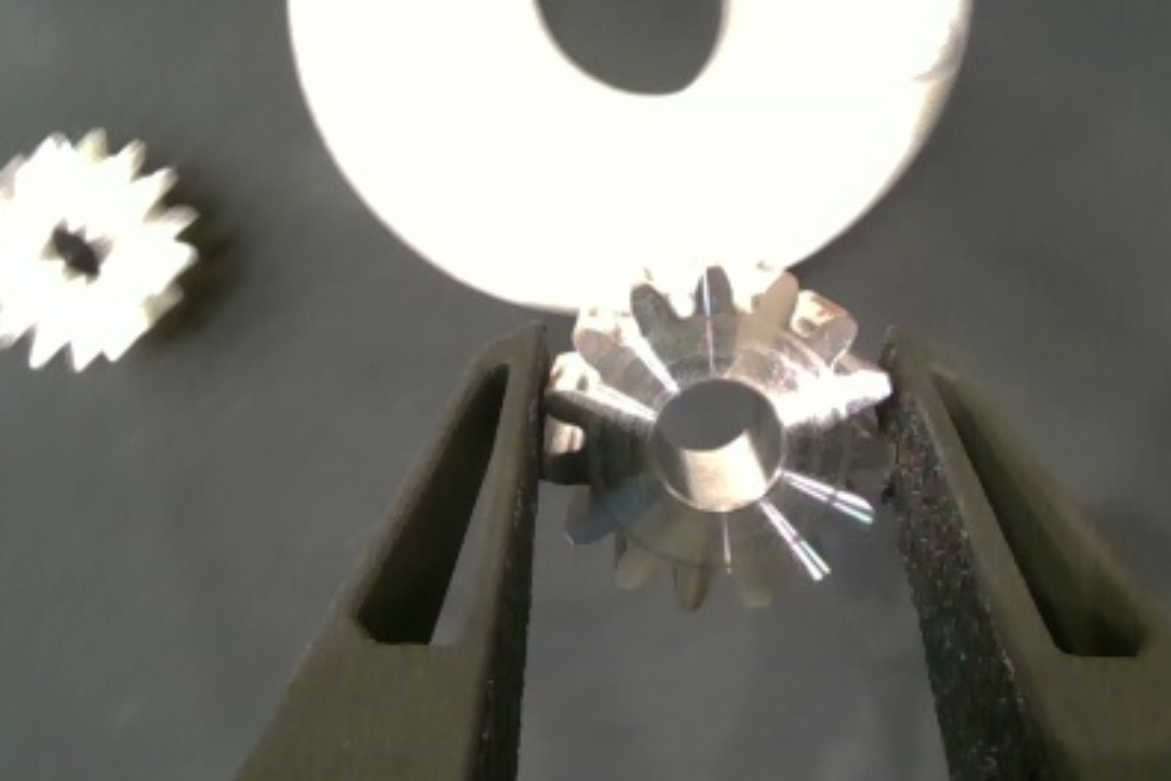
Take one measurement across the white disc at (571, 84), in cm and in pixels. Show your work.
Actual size ≈ 13.9 cm
Edges: (303, 84), (947, 84)
Apparent size = 947 - 303 = 644 px
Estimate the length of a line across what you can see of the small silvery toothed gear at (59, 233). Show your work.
Actual size ≈ 4.2 cm
Edges: (1, 172), (148, 326)
Apparent size = sqrt((148 - 1)^2 + (326 - 172)^2) = 213 px
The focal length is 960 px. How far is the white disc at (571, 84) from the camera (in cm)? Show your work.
Depth = focal length * actual size / apparent size = 960 * 13.9 / 644 = 20.7 cm
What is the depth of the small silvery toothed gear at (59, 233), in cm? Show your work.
Depth = focal length * actual size / apparent size = 960 * 4.2 / 213 = 18.9 cm
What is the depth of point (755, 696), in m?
0.231
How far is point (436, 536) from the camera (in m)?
0.092
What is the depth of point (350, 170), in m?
0.207
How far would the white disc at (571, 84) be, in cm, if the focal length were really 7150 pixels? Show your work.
Depth = focal length * actual size / apparent size = 7150 * 13.9 / 644 = 154.3 cm
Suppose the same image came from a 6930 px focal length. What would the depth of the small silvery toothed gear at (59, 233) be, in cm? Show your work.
Depth = focal length * actual size / apparent size = 6930 * 4.2 / 213 = 136.6 cm
